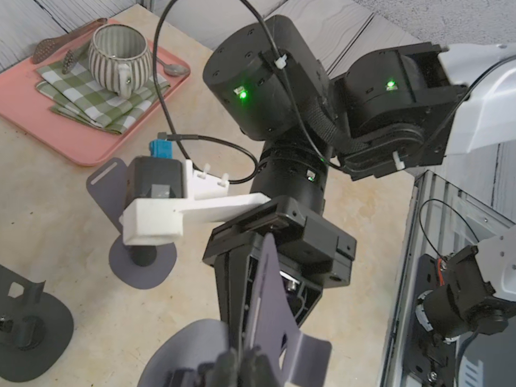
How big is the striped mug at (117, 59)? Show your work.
Actual size: about 10.2 cm
Edges: (97, 80), (142, 35)
Apparent size = sqrt((142 - 97)^2 + (80 - 35)^2) = 64 px
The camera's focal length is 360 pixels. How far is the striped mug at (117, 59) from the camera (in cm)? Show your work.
Distance = focal length * actual size / apparent size = 360 * 10.2 / 64 = 57.4 cm
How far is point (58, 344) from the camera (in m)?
0.386
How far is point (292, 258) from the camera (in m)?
0.227
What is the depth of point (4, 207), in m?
0.454
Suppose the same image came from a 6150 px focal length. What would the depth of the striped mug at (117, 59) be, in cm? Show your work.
Distance = focal length * actual size / apparent size = 6150 * 10.2 / 64 = 980.2 cm
